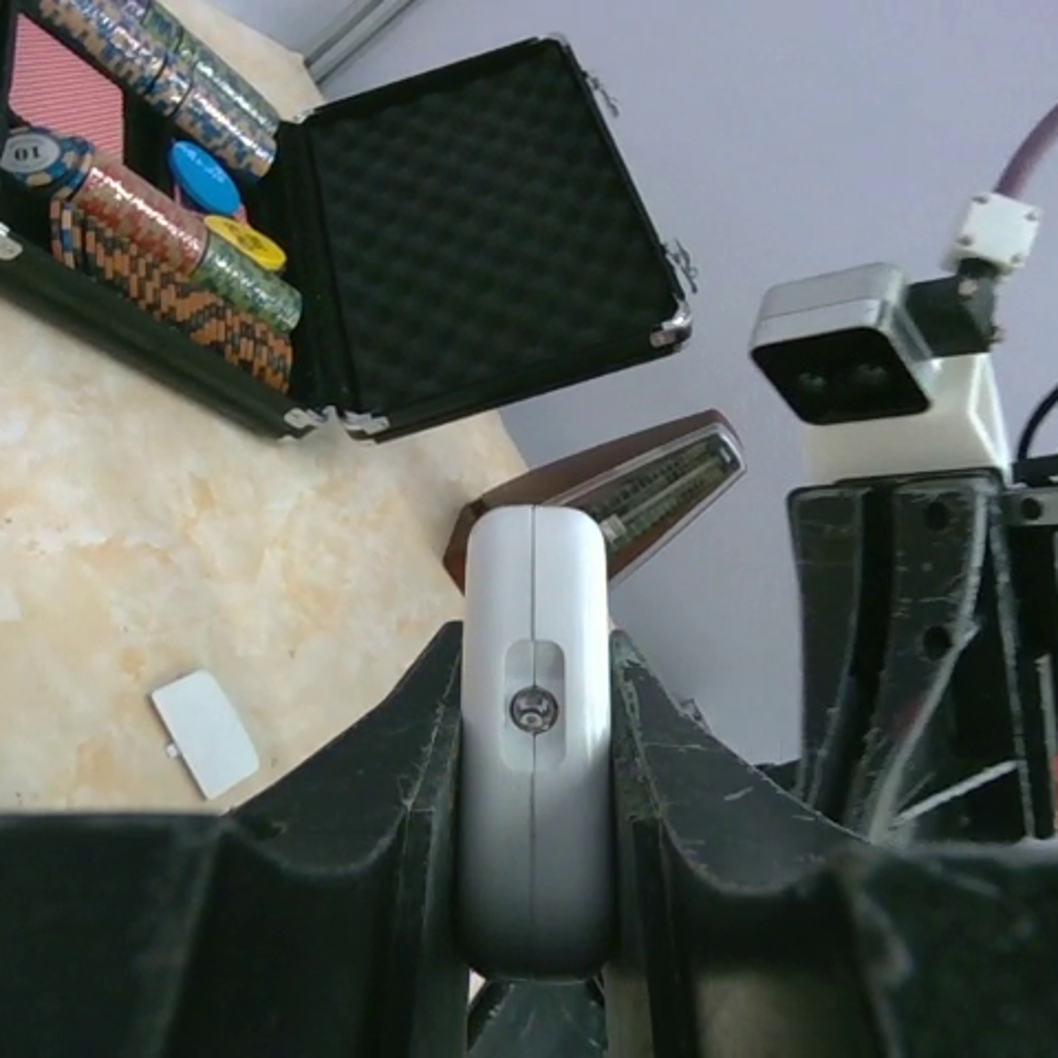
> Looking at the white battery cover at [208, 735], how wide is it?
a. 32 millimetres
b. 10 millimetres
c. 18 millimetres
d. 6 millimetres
a.
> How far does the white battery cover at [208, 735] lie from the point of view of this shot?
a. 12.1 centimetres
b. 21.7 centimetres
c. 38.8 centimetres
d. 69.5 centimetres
c.
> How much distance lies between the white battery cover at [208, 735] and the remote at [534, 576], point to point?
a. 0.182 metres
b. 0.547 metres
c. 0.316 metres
c.
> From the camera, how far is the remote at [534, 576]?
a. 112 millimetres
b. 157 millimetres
a.
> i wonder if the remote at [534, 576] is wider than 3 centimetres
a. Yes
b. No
b.
